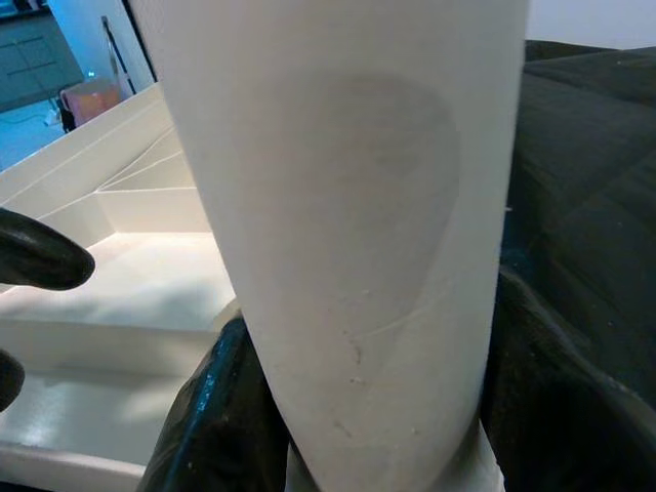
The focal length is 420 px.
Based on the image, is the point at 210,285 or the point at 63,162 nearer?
the point at 210,285

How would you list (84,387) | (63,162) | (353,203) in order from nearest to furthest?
(353,203) < (84,387) < (63,162)

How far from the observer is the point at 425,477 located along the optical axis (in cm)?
6.5

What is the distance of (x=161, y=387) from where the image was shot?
184mm

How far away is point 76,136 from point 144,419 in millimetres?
274

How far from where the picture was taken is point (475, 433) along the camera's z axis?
2.69 inches

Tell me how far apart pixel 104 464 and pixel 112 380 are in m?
0.063

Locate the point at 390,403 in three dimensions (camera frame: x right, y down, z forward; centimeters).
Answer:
(0.8, 2.2, 5.6)

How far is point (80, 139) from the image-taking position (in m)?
0.345

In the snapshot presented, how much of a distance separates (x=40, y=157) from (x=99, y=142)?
0.152 ft

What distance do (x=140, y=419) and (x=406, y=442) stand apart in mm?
148

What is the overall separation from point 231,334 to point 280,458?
0.022 metres

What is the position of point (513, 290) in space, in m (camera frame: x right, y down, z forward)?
(0.031, 0.008, 0.070)

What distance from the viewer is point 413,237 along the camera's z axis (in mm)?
49

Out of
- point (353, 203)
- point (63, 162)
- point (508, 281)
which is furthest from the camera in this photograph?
point (63, 162)

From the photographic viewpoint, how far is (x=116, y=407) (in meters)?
0.176

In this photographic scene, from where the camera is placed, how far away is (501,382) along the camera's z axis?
0.210 ft

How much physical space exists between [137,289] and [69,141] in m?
0.183

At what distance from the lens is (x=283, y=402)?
0.203 ft

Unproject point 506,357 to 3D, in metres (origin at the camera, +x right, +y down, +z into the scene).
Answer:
(0.027, 0.018, 0.063)

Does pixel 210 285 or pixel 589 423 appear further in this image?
pixel 210 285

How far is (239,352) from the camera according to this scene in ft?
0.210
